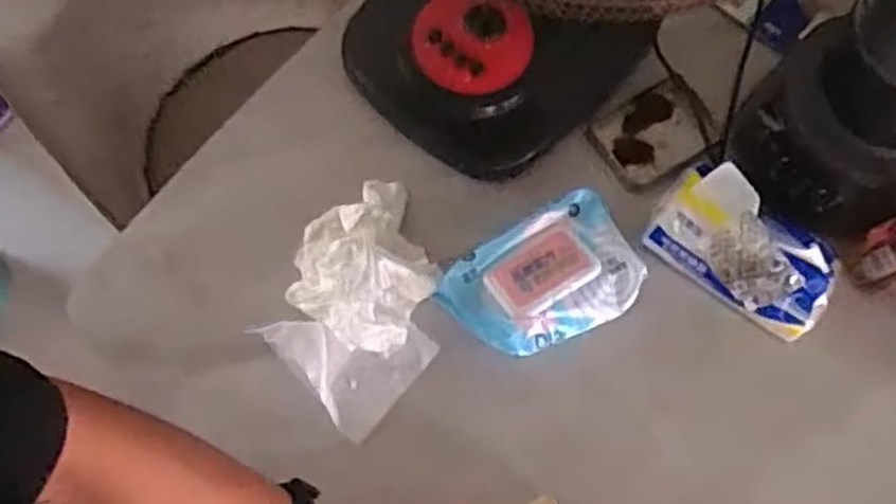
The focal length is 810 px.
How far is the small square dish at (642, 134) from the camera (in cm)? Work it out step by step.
Edge pixels: (607, 165), (701, 101)
Real span ≈ 11.5 cm
Span in pixels = √((701 - 607)² + (165 - 101)²) = 114 px
Depth = focal length × real span / span in pixels = 810 × 11.5 / 114 = 81.7 cm
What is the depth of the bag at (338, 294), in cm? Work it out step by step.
Edge pixels: (406, 189), (271, 348)
Real span ≈ 18.5 cm
Span in pixels = √((406 - 271)² + (348 - 189)²) = 209 px
Depth = focal length × real span / span in pixels = 810 × 18.5 / 209 = 71.7 cm
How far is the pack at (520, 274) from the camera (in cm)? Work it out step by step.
Edge pixels: (466, 329), (623, 235)
Real span ≈ 16.5 cm
Span in pixels = √((623 - 466)² + (329 - 235)²) = 183 px
Depth = focal length × real span / span in pixels = 810 × 16.5 / 183 = 73.0 cm
